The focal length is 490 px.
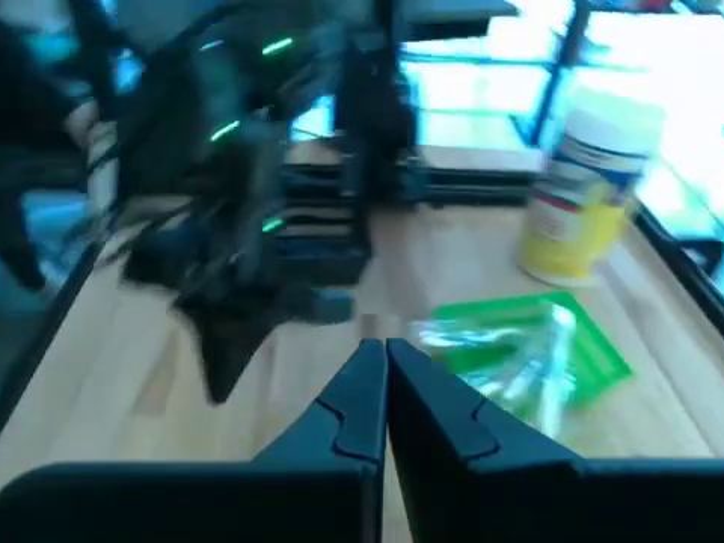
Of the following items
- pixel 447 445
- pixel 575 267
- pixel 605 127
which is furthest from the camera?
pixel 575 267

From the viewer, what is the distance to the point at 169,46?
26.9 centimetres

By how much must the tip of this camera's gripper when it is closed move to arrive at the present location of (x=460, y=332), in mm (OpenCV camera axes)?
(81, 36, 329)

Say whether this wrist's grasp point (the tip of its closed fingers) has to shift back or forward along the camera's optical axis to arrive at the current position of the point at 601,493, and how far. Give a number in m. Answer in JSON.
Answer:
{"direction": "back", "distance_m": 0.074}

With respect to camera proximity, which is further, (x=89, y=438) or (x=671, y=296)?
(x=671, y=296)

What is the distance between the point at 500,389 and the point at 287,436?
36.0 centimetres

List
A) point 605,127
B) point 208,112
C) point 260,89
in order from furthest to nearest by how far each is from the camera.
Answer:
1. point 605,127
2. point 260,89
3. point 208,112

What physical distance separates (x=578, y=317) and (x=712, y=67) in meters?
3.511

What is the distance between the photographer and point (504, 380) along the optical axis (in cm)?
40.1

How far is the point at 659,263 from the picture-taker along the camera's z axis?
636 mm

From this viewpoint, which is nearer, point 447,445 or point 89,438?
point 447,445

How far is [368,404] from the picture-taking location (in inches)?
2.84

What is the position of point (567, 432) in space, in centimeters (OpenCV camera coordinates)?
(18.4, 14.4, 44.1)

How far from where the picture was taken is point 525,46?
3.009m

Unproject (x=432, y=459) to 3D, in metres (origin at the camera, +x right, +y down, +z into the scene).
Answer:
(0.010, 0.027, 0.069)

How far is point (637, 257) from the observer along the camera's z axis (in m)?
0.641

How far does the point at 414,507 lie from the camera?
80 mm

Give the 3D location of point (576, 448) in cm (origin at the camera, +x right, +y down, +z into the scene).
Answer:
(18.7, 15.4, 42.9)

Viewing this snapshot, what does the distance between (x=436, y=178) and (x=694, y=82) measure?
330.3cm

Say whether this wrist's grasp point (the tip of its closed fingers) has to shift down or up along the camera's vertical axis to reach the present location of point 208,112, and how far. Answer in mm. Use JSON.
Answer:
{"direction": "up", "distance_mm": 105}

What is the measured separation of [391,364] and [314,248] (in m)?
0.476

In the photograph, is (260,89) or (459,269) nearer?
(260,89)

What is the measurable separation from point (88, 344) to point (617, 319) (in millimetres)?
566

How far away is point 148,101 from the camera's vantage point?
10.60 inches

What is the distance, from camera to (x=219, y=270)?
30.5 cm

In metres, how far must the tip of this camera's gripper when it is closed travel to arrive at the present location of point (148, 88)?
0.237

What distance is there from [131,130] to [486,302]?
34.4cm
